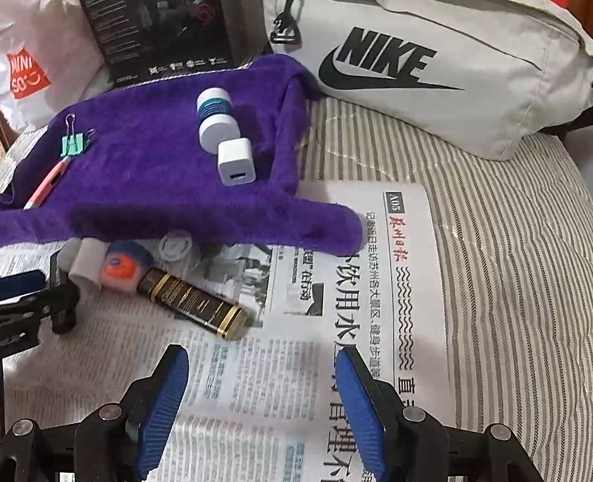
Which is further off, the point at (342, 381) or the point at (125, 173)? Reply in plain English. The point at (125, 173) is further.
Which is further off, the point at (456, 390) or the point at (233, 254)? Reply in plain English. The point at (233, 254) is further.
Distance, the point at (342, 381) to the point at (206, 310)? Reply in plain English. That's roughly 4.2 inches.
